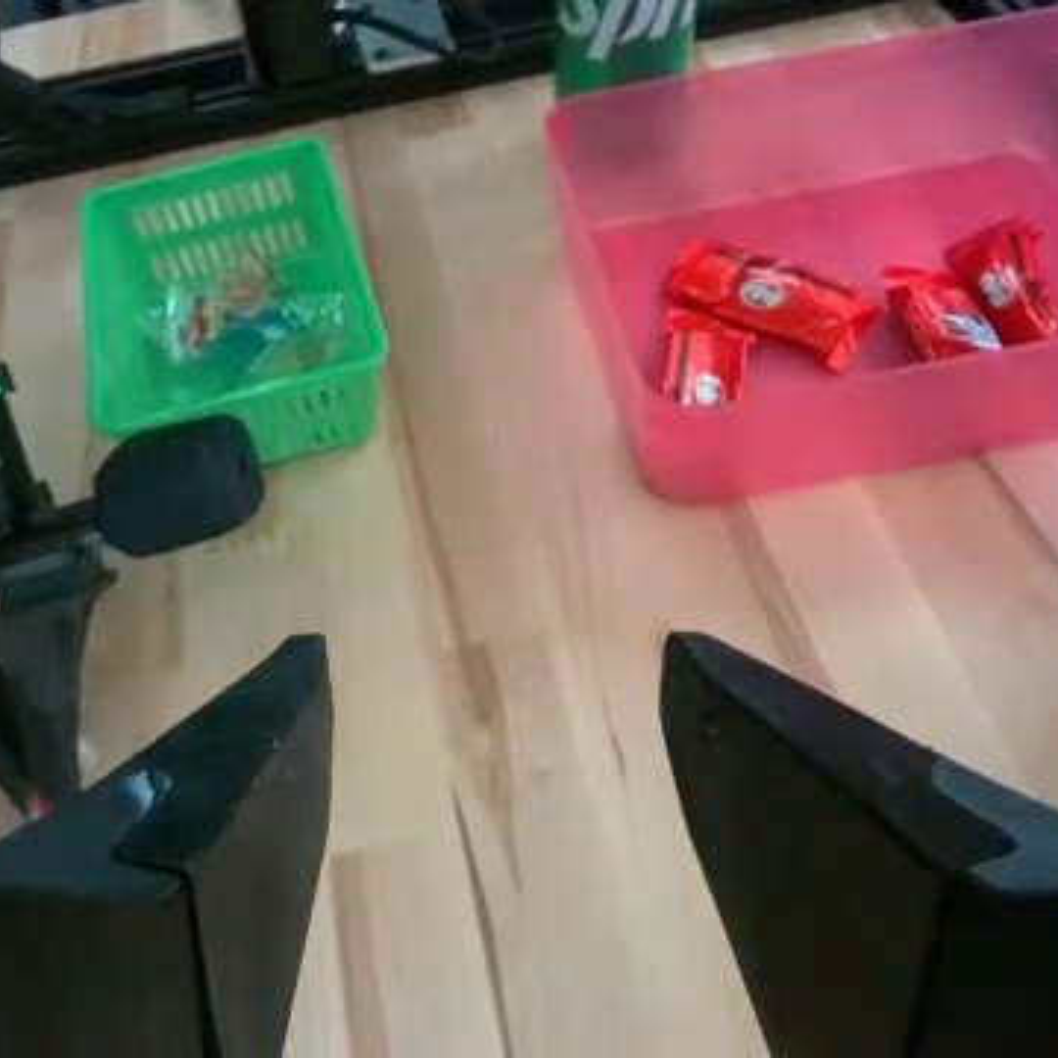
Would a gripper nudging the small candy at <924, 310> straight to the image's vertical midline push it right or left?
Left.
If you removed whichever of the small candy at <924, 310> or the red-wrapped candy bar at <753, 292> is further left in the image, which would remain?
The small candy.
Does the left side of the frame lie nearer to the red-wrapped candy bar than the right side does?
No.
